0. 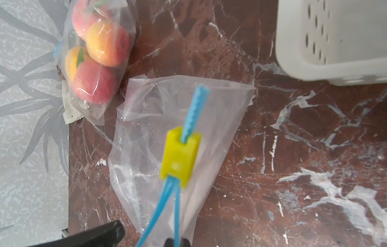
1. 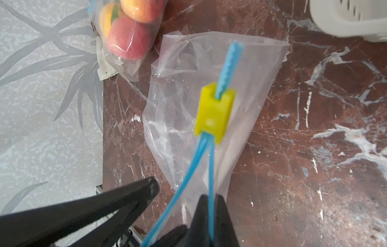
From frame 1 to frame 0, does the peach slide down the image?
yes

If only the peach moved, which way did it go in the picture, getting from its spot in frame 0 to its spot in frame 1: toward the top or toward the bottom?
toward the top

